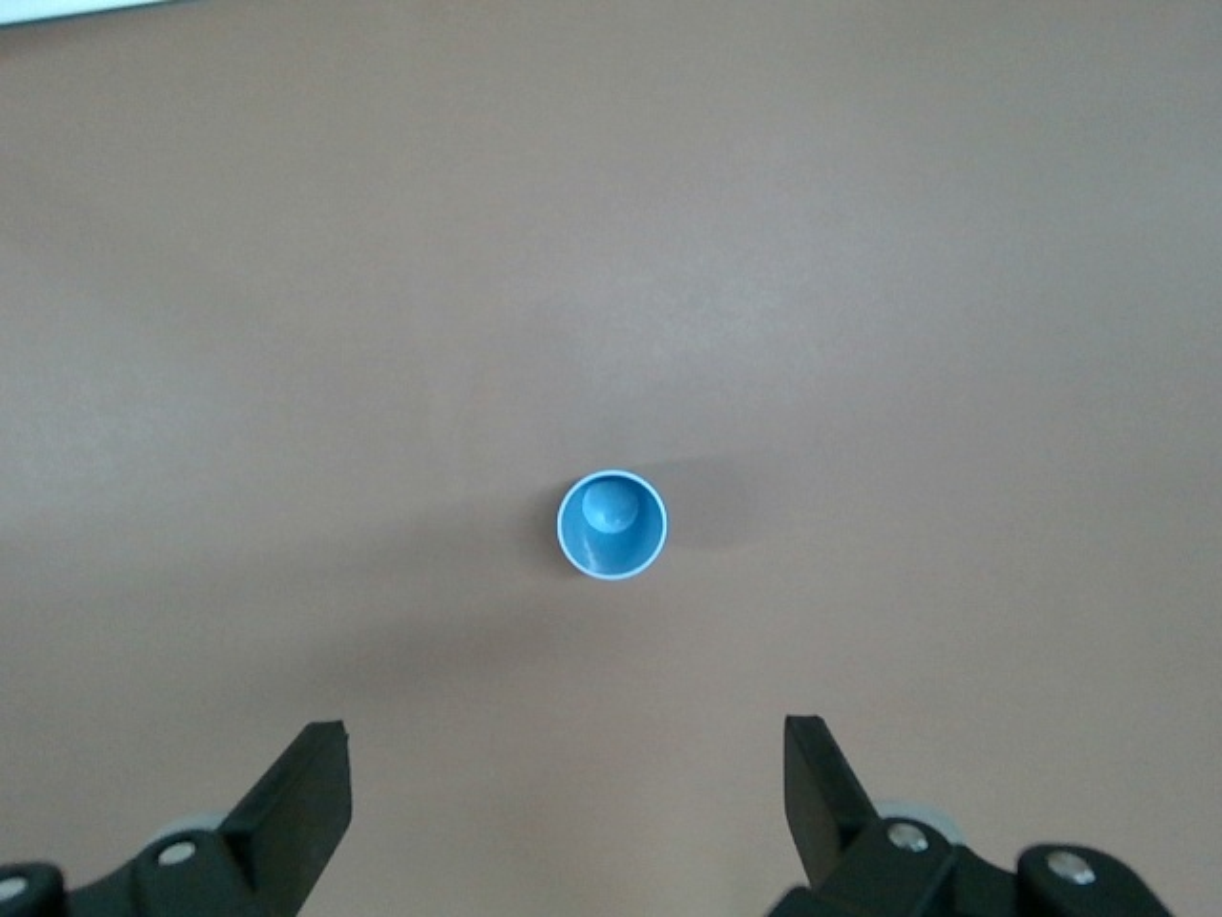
[request] What gripper opening do I need for the light-blue cup at column 613, row 514 in mm? Format: JSON
[reply] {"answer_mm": 88}
[request] The light-blue cup at column 613, row 514 — depth in mm? Format: JSON
[reply] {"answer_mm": 627}
